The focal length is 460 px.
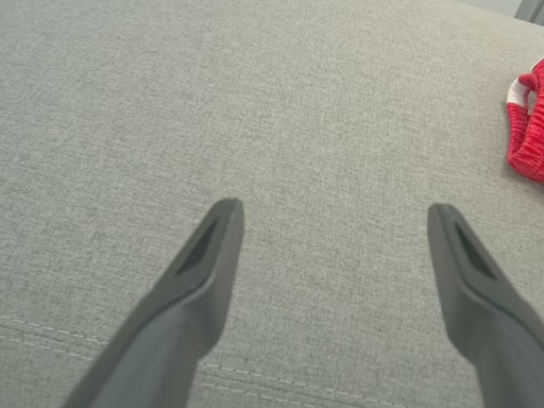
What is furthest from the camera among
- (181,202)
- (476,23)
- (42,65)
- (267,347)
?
(476,23)

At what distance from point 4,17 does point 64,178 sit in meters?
0.179

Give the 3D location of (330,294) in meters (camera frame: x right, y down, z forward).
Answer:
(0.029, 0.044, 0.223)

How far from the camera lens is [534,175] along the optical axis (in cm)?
26.8

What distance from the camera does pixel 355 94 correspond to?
0.311 metres

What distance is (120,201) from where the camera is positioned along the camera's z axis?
0.791 ft

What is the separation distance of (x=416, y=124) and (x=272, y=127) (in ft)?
0.320

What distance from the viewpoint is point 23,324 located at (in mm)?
215

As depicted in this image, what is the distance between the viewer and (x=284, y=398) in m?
0.209

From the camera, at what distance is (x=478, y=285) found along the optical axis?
0.076m

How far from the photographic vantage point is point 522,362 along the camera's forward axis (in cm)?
6.4

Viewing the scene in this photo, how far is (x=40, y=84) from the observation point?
0.943 ft

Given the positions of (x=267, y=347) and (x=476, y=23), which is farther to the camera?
(x=476, y=23)

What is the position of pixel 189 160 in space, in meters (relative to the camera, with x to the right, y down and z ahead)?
(-0.045, -0.024, 0.259)

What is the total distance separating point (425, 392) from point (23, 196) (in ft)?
0.706

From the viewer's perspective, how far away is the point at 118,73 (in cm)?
30.2

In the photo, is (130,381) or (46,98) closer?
(130,381)

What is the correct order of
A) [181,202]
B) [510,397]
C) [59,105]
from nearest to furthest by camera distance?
[510,397] < [181,202] < [59,105]

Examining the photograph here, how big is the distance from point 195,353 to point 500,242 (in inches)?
8.53

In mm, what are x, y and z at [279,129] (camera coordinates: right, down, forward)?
(5, -45, 280)

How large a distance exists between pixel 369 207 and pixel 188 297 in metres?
0.186

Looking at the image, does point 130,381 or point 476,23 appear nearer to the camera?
point 130,381

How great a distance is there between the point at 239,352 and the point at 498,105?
25.7cm
